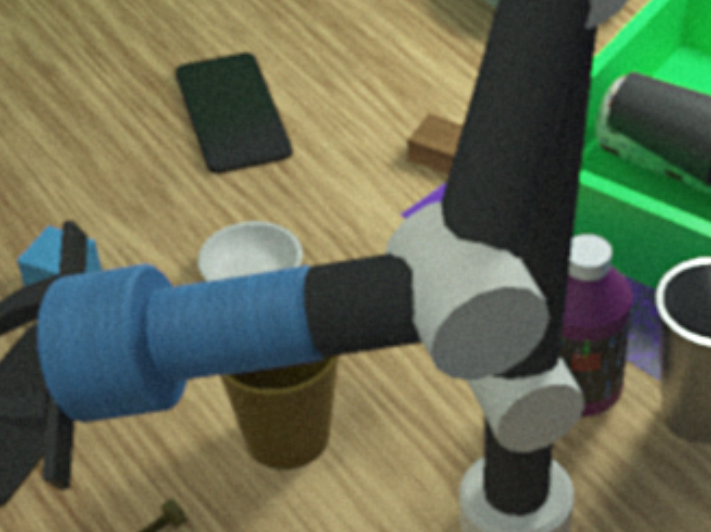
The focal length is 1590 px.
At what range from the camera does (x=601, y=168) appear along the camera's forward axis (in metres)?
1.299

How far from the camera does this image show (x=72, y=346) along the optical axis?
2.419ft

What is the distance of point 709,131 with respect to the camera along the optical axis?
3.798 ft

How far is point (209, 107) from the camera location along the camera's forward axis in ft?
4.506

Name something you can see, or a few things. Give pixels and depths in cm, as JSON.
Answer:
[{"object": "bolt", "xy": [168, 517], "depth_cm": 105.6}, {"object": "bowl", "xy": [248, 250], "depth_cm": 124.7}, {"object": "cup", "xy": [703, 368], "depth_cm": 102.3}]

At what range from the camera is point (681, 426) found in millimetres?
1082

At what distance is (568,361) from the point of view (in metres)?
1.076

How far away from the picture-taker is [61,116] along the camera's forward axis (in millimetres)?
1387

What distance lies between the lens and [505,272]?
0.692 m
